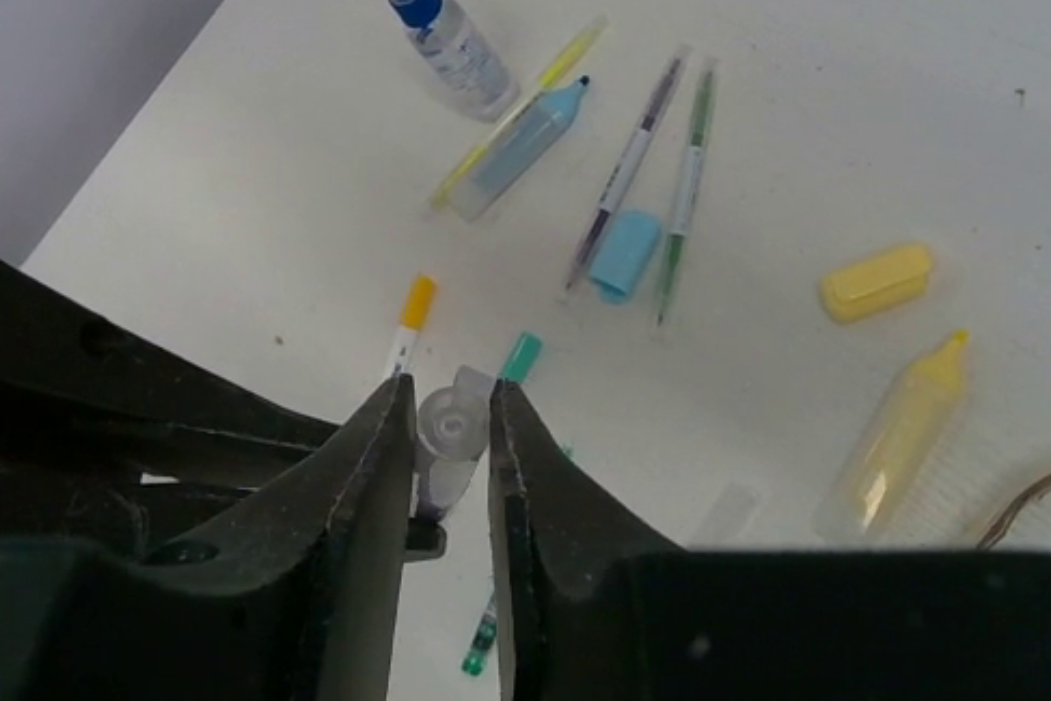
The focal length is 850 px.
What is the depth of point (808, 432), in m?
0.372
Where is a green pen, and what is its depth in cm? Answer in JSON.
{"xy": [700, 121], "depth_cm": 43.5}
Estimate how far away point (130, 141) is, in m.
0.635
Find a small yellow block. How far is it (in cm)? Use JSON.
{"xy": [888, 279], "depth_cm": 36.2}
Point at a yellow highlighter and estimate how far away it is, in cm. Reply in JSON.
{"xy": [903, 434], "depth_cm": 34.4}
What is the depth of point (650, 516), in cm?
8.8
